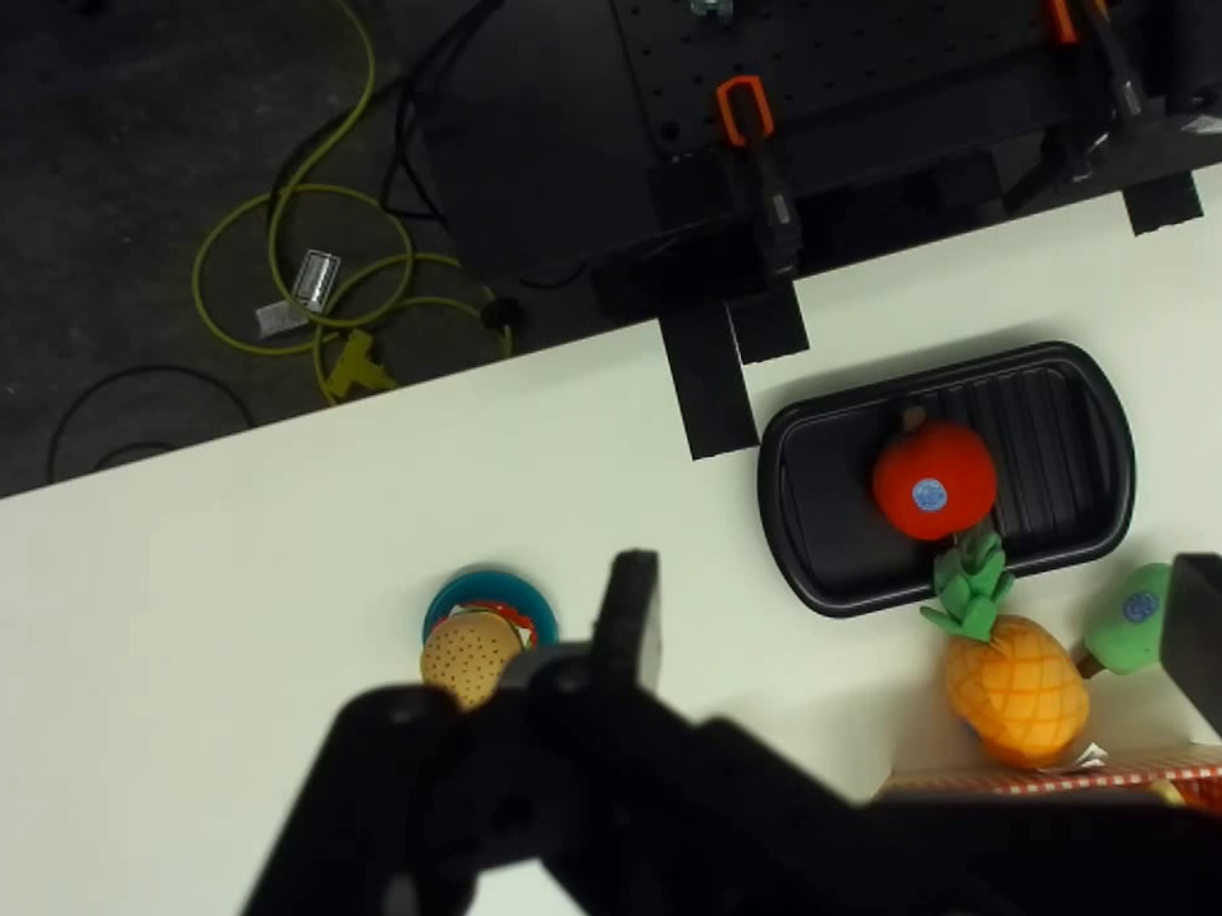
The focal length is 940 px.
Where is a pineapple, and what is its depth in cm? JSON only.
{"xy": [1015, 688], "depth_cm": 59.8}
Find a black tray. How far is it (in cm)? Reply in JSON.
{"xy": [1033, 398], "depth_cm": 65.7}
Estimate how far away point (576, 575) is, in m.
0.68
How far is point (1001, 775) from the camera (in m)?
0.61
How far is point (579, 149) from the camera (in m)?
0.58
